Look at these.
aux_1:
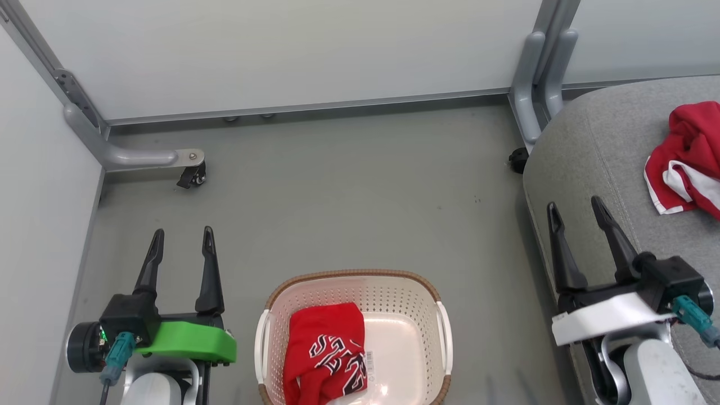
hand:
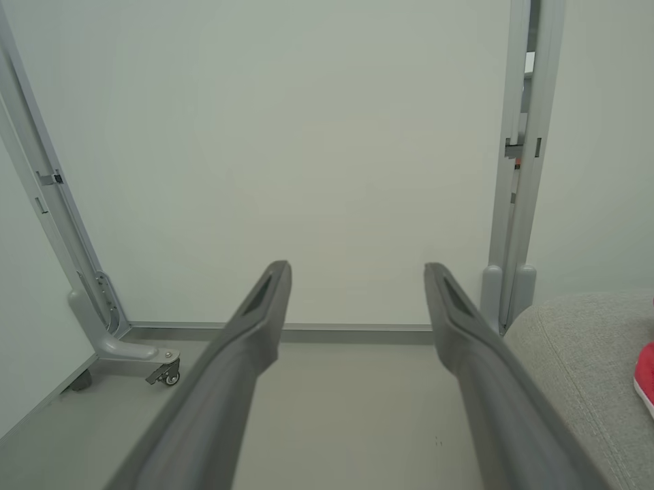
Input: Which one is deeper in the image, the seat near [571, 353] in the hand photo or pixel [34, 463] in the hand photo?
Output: pixel [34, 463] in the hand photo
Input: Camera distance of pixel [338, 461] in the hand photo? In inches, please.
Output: 22.5 inches
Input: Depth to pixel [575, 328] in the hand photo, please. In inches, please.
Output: 13.4 inches
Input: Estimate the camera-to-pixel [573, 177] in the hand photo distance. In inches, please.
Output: 22.4 inches
